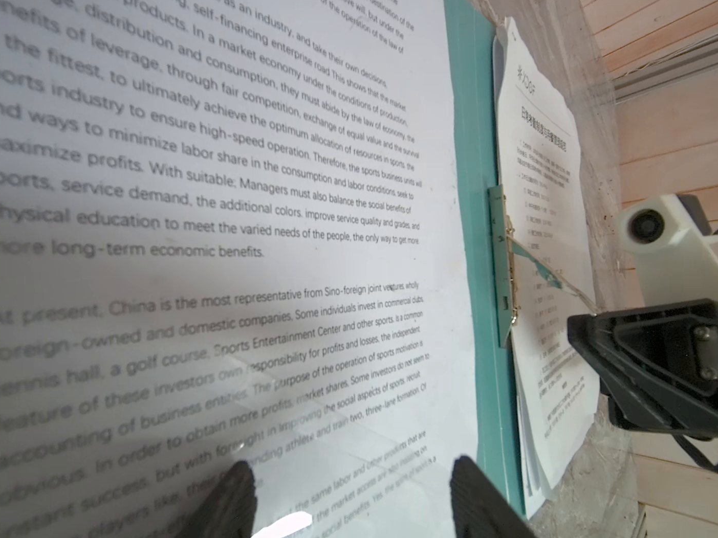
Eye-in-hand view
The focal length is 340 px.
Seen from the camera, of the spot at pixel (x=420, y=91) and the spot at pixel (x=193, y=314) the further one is the spot at pixel (x=420, y=91).
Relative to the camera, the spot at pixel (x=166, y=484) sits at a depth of 8.1 cm.
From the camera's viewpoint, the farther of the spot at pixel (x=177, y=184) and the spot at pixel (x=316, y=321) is the spot at pixel (x=316, y=321).
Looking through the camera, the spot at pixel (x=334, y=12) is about 13.5 cm away.
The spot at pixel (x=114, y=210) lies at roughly 7.8 cm from the camera.
